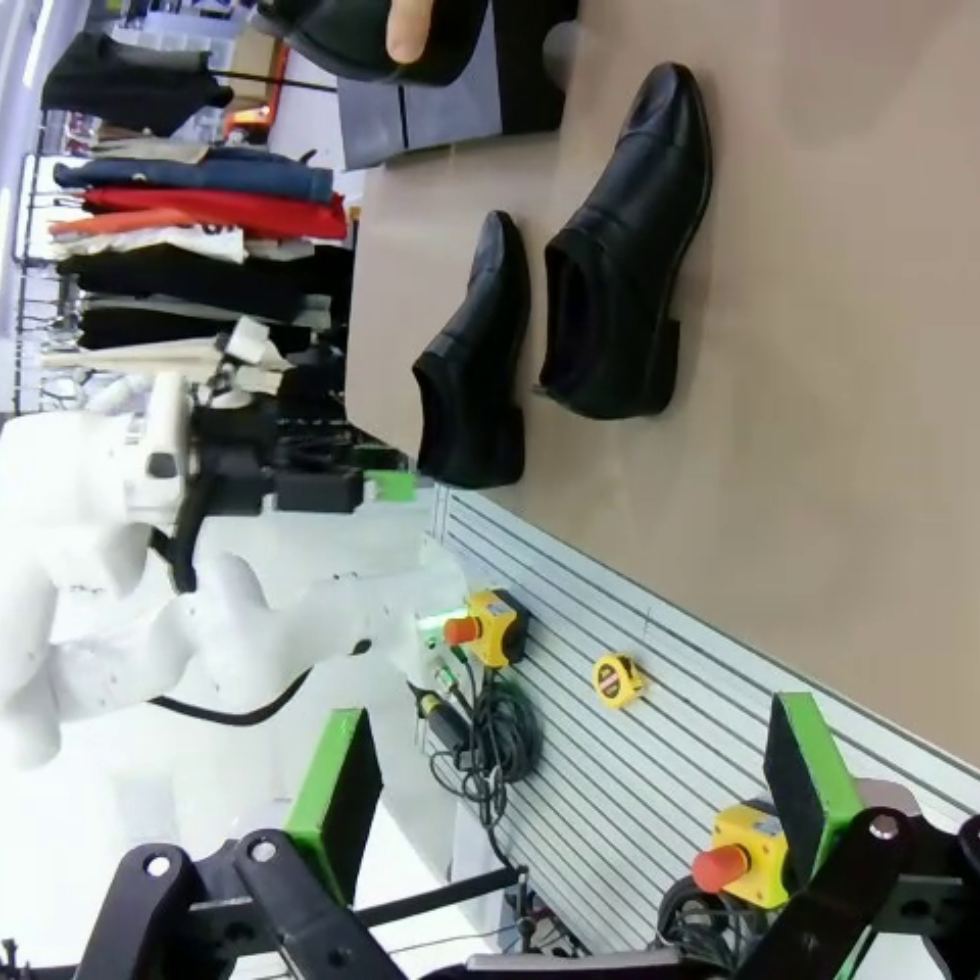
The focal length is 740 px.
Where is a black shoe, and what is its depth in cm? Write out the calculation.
Pixel: (470, 448)
Edge pixels: (465, 486), (474, 256)
Size in pixels = √((474 − 465)² + (486 − 256)²) = 230 px
Physical size ≈ 23.0 cm
Distance = focal length × physical size / size in pixels = 740 × 23.0 / 230 = 74.0 cm
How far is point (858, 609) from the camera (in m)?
0.424
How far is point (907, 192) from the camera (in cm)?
37.2
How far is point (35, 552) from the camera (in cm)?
49.4
